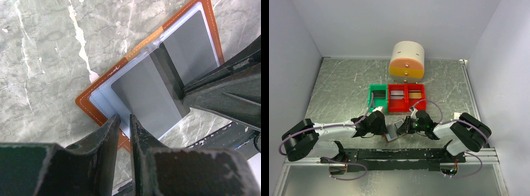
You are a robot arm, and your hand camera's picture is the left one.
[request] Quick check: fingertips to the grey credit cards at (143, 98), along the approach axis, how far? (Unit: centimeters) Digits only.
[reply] 1.8
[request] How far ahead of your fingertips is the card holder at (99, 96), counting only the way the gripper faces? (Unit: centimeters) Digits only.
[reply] 0.9
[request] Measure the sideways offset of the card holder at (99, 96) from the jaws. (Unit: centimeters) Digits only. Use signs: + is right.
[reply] -2.8
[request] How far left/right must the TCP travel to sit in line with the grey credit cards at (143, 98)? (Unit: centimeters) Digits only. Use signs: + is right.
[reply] 1.1
